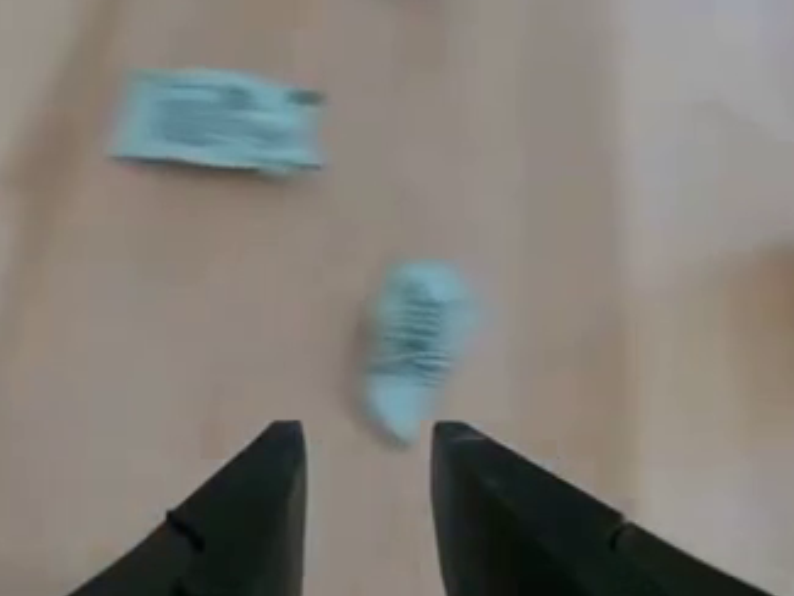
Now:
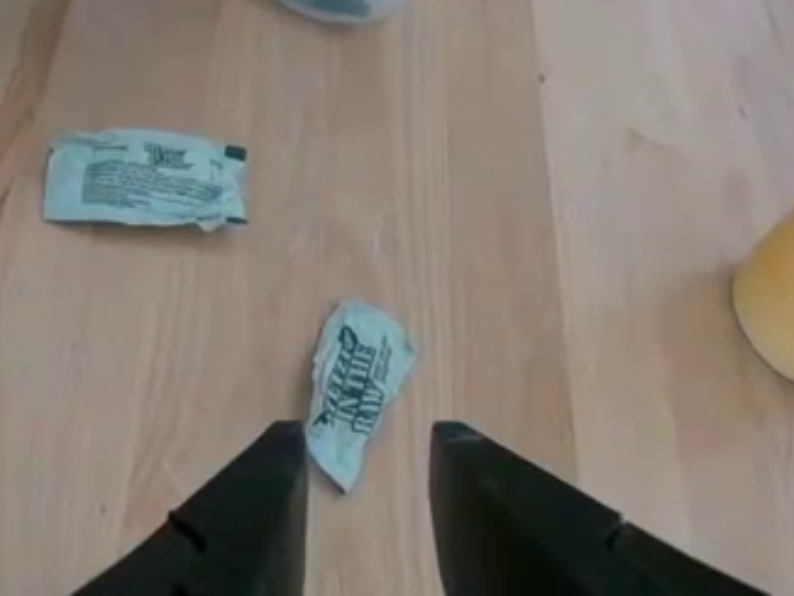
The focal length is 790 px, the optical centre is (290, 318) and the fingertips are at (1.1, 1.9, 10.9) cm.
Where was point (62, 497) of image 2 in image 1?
[127, 434]
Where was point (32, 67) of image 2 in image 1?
[105, 1]
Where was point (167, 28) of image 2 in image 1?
out of view
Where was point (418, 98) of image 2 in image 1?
[489, 53]
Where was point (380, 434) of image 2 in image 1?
[439, 390]
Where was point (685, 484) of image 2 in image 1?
[744, 464]
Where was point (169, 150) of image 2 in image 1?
[242, 92]
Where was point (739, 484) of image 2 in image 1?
out of view
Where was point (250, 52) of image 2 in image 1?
out of view
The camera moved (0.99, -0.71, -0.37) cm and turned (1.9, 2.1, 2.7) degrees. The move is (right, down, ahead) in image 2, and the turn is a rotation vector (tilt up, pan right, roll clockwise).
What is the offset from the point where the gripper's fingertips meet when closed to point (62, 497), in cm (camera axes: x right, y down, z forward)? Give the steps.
Same point in image 1: (127, 434)
Lens distortion: small
Corrected for the turn = (127, 434) rotated by (-1.9, -2.1, -2.7) degrees = (102, 470)
Disparity in x = 102 − 62 = 40 px
Pixels from centre = 102 − 290 = -188 px
Depth = (focal length × move right − pixels from centre × move ahead) / disparity = (790 × 0.99 − (-188) × (-0.37)) / 40 = (782.1 − 69.56) / 40 = 712.54 / 40 = 17.8 cm
Right of the camera = (x − centre x) × depth / focal length = (62 − 290) × 17.8 / 790 = -5.1 cm
Down from the camera = (y − centre y) × depth / focal length = (497 − 318) × 17.8 / 790 = 4.0 cm
From the fingertips = (right, down, depth) − fingertips = (-5.1, 4.0, 17.8) − (1.1, 1.9, 10.9) = (-6.2, 2.1, 6.9) cm
Between the fingers? no
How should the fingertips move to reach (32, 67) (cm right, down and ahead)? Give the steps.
Same point in image 1: (105, 1)
Lens distortion: small
Corrected for the turn = (105, 1) rotated by (-1.9, -2.1, -2.7) degrees = (63, 38)
Disparity in x = 63 − 32 = 31 px
Pixels from centre = 63 − 290 = -227 px
Depth = (focal length × move right − pixels from centre × move ahead) / disparity = (790 × 0.99 − (-227) × (-0.37)) / 31 = (782.1 − 83.99) / 31 = 698.11 / 31 = 22.5 cm
Right of the camera = (x − centre x) × depth / focal length = (32 − 290) × 22.5 / 790 = -7.3 cm
Down from the camera = (y − centre y) × depth / focal length = (67 − 318) × 22.5 / 790 = -7.1 cm
From the fingertips = (right, down, depth) − fingertips = (-7.3, -7.1, 22.5) − (1.1, 1.9, 10.9) = (-8.4, -9.0, 11.6) cm
Between the fingers? no
